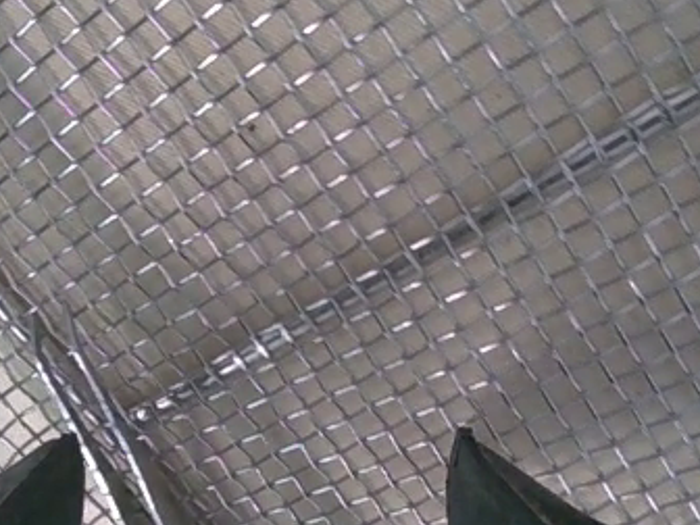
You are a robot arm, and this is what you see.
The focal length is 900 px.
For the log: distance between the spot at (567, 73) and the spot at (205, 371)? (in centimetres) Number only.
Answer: 7.6
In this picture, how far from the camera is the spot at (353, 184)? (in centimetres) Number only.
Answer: 14.0
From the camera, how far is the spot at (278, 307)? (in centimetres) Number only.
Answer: 15.0
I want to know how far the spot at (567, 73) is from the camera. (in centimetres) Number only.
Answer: 12.9
